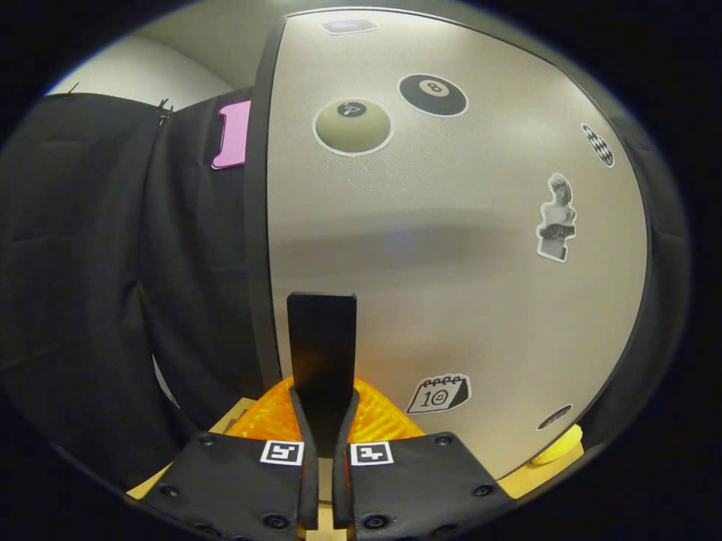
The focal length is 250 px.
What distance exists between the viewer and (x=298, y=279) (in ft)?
0.488

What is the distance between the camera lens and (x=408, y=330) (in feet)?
0.507

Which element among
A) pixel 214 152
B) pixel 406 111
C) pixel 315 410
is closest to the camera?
pixel 315 410

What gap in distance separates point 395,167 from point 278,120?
92mm

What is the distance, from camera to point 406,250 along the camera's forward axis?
147 mm

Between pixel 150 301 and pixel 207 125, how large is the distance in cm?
49.6

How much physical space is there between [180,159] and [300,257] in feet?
1.709

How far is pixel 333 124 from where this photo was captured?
135 millimetres

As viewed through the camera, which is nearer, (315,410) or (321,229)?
(315,410)

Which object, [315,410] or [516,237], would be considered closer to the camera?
[315,410]

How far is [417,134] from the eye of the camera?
136 millimetres

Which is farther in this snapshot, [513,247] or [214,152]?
[214,152]

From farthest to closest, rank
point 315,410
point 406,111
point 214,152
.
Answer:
point 214,152 > point 406,111 > point 315,410

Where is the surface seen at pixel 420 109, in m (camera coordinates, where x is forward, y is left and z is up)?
(0.132, -0.049, 0.130)

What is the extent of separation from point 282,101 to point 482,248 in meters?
0.186

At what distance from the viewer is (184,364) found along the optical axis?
1.393ft

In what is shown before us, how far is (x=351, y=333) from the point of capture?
0.102 m

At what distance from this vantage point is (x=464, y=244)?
14.6 cm

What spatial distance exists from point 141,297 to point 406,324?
23.20 inches

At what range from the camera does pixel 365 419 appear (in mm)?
86

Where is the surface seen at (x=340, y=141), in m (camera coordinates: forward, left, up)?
(0.137, 0.010, 0.096)

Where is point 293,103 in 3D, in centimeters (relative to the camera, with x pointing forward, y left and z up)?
(13.2, 4.3, 14.1)

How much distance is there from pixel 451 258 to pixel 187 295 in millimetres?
515
